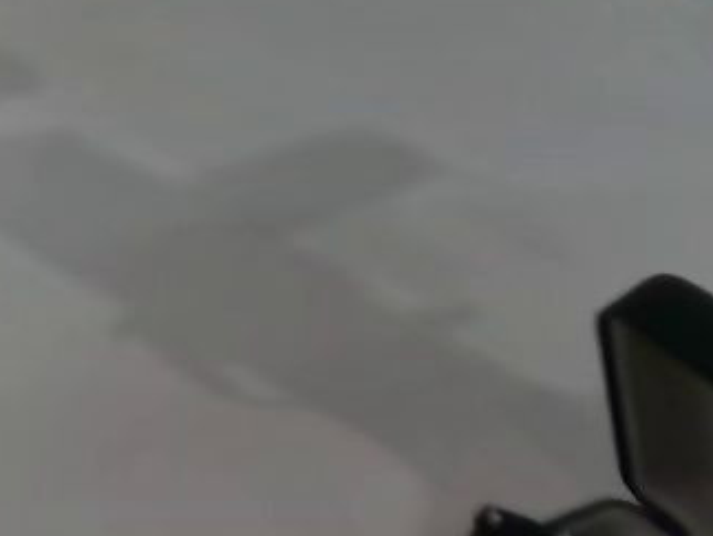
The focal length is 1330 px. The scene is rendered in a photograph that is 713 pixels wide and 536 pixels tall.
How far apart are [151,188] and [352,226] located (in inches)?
2.60

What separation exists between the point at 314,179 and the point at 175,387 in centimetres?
12.7

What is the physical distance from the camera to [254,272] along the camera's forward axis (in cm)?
39.6

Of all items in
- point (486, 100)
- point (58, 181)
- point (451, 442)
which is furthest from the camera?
point (486, 100)

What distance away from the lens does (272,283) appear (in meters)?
0.391

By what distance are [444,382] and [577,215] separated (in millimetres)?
115

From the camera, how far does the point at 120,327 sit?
36.1cm

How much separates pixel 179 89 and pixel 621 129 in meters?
0.166

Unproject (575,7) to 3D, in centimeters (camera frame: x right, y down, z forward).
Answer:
(9.7, -11.6, 61.8)

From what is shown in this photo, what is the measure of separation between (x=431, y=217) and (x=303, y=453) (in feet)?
0.434

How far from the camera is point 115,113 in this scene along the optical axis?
1.541 feet

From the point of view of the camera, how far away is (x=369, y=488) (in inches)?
12.64

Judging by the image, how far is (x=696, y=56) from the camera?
23.09 inches

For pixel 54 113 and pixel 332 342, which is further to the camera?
pixel 54 113

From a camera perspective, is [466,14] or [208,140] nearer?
[208,140]

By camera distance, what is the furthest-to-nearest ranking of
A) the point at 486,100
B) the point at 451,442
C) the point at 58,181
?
the point at 486,100 > the point at 58,181 > the point at 451,442

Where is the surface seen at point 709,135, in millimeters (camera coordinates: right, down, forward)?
(132, -49, 522)

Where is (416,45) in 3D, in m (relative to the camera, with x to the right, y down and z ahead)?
(0.024, -0.092, 0.561)

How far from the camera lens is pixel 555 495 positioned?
0.330 m

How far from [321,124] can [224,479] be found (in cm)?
19.9

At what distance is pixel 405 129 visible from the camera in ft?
1.615

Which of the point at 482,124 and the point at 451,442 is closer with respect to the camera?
the point at 451,442

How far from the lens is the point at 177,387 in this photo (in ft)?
1.124
